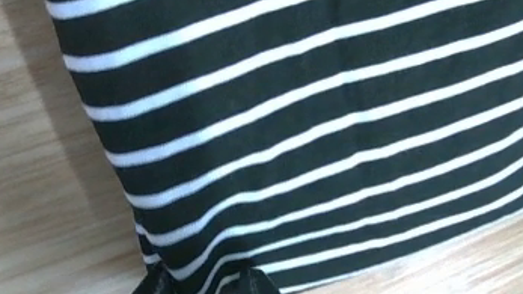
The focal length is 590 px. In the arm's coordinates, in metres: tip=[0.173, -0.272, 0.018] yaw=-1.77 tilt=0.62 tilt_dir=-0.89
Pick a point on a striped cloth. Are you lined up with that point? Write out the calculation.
Striped cloth: pixel (345, 53)
Going straight down, the gripper lands at: (208, 279)
Error right in the picture ≈ 0.033 m
Error up in the picture ≈ 0.055 m
Picture right, in the arm's axes = (cos(yaw), sin(yaw)) = (cos(-1.77), sin(-1.77)) = (-0.198, -0.980)
Picture up, in the arm's axes = (-sin(yaw), cos(yaw)) = (0.980, -0.198)
Move = error right × picture right + error up × picture up = 0.033 × (-0.198, -0.980) + 0.055 × (0.980, -0.198) = (0.047, -0.043) m
Target = tip + move = (0.173, -0.272) + (0.047, -0.043) = (0.220, -0.315) m
Distance to move = √(0.047² + (-0.043)²) = 0.064 m
Lined up (within 0.02 m)? 0.064 ≥ 0.02, so no
